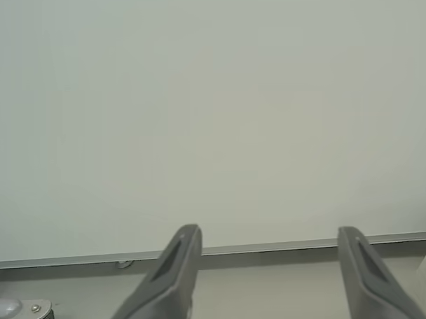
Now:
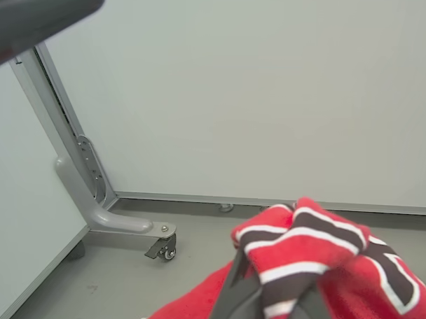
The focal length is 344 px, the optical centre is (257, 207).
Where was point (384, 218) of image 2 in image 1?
[309, 254]
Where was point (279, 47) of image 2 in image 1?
[137, 74]
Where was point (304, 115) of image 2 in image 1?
[186, 151]
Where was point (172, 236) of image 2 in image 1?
[48, 316]
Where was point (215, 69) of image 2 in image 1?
[64, 107]
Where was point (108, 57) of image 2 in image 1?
out of view
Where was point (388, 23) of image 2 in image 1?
[261, 36]
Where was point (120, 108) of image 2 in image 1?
out of view
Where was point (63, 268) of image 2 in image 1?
out of view
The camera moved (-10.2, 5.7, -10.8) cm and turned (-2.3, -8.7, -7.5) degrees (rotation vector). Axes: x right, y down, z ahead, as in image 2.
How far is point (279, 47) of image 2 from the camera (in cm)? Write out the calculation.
In image 1: (137, 74)
Lens distortion: small
Corrected for the turn = (137, 74) rotated by (2.3, 8.7, 7.5) degrees = (210, 52)
Disparity in x = 210 − 279 = -69 px
Pixels from centre = 210 − 257 = -47 px
Depth = (focal length × move right − pixels from centre × move ahead) ÷ disparity = (344 × (-10.2) − (-47) × (-10.8)) ÷ (-69) = (-3508.8 − 507.6) ÷ (-69) = -4016.4 ÷ (-69) = 58.2 cm
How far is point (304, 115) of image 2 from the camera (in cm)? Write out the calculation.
In image 1: (186, 151)
Lens distortion: small
Corrected for the turn = (186, 151) rotated by (2.3, 8.7, 7.5) degrees = (247, 133)
Disparity in x = 247 − 304 = -57 px
Pixels from centre = 247 − 257 = -10 px
Depth = (focal length × move right − pixels from centre × move ahead) ÷ disparity = (344 × (-10.2) − (-10) × (-10.8)) ÷ (-57) = (-3508.8 − 108) ÷ (-57) = -3616.8 ÷ (-57) = 63.5 cm
